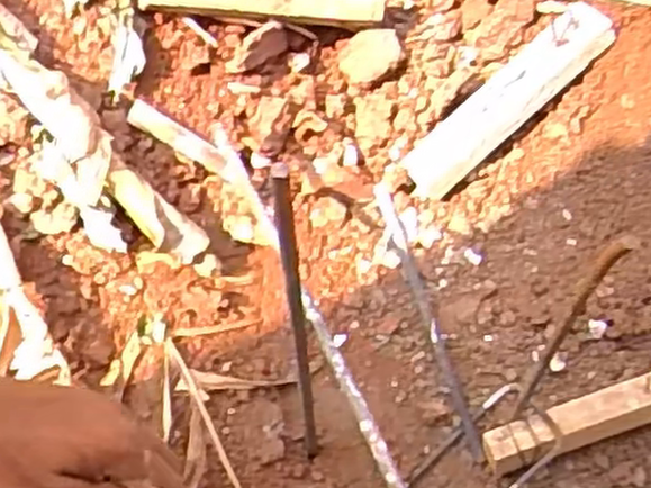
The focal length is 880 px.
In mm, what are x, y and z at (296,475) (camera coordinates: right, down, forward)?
(-35, 276, 1052)

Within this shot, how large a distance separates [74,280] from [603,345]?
0.620 m

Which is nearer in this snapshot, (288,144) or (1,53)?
(1,53)

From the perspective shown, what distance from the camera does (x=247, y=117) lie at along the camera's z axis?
103.0 cm

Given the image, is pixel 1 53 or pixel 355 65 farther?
pixel 355 65

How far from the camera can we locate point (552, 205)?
108.4 cm

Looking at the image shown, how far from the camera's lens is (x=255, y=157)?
103.3 cm

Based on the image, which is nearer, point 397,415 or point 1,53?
point 1,53

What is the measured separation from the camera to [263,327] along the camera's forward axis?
1.047 meters

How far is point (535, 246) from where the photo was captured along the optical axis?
1.086 m

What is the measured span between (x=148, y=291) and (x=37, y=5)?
1.146 ft

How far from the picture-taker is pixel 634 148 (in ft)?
3.471

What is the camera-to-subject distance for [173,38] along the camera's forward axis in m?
1.001

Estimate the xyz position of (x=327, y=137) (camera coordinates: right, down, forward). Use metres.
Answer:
(0.003, -0.129, 1.069)

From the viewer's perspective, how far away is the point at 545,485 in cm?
107.6

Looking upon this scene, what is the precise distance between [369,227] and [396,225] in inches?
1.28

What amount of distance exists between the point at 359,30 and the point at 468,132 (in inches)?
7.05

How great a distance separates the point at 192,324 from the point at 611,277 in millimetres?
491

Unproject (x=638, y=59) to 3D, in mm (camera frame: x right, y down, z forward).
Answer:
(363, -215, 1037)

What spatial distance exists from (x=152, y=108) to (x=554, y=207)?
0.496 m

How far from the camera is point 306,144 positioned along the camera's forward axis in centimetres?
105.8
